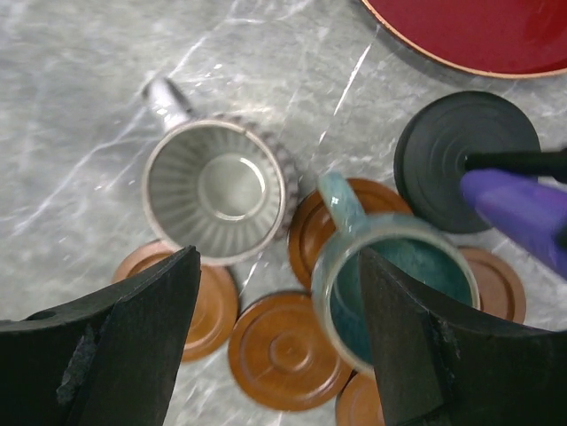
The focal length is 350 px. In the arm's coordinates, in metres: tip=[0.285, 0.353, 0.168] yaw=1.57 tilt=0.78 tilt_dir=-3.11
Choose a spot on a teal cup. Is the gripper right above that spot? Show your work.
Teal cup: at (391, 230)
Where the gripper would land: (286, 229)
Error right in the picture ≈ 0.062 m
Error up in the picture ≈ 0.003 m
Picture right, in the arm's axes = (cos(yaw), sin(yaw)) = (cos(1.57), sin(1.57)) = (0.001, 1.000)
Picture up, in the arm's axes = (-sin(yaw), cos(yaw)) = (-1.000, 0.001)
Move = error right × picture right + error up × picture up = 0.062 × (0.001, 1.000) + 0.003 × (-1.000, 0.001) = (-0.003, 0.062) m
Target = tip + move = (0.285, 0.353) + (-0.003, 0.062) = (0.282, 0.415) m
Distance to move = √((-0.003)² + 0.062²) = 0.062 m
Lined up (within 0.02 m)? 0.062 ≥ 0.02, so no
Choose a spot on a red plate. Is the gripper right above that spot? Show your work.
Red plate: at (510, 39)
Where the gripper would land: (286, 229)
Error right in the picture ≈ 0.172 m
Error up in the picture ≈ 0.142 m
Picture right, in the arm's axes = (cos(yaw), sin(yaw)) = (cos(1.57), sin(1.57)) = (0.001, 1.000)
Picture up, in the arm's axes = (-sin(yaw), cos(yaw)) = (-1.000, 0.001)
Move = error right × picture right + error up × picture up = 0.172 × (0.001, 1.000) + 0.142 × (-1.000, 0.001) = (-0.142, 0.172) m
Target = tip + move = (0.285, 0.353) + (-0.142, 0.172) = (0.143, 0.525) m
Distance to move = √((-0.142)² + 0.172²) = 0.223 m
Lined up (within 0.02 m)? 0.223 ≥ 0.02, so no
